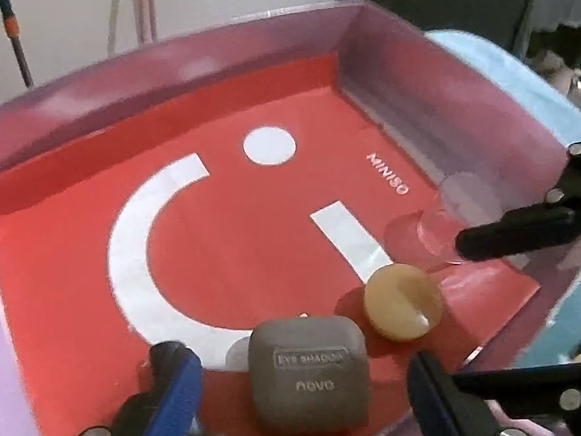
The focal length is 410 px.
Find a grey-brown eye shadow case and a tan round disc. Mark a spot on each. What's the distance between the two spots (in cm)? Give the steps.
Grey-brown eye shadow case: pixel (305, 383), depth ≈ 15.1 cm
Tan round disc: pixel (403, 302), depth ≈ 18.0 cm
Gap across the image ≈ 5.2 cm
Depth gap = 18.0 − 15.1 = 2.9 cm
Distance = √(gap across the image² + depth gap²) = √(5.2² + 2.9²) = 6.0 cm
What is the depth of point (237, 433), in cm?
15.4
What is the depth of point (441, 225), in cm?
20.6
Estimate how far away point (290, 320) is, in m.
0.166
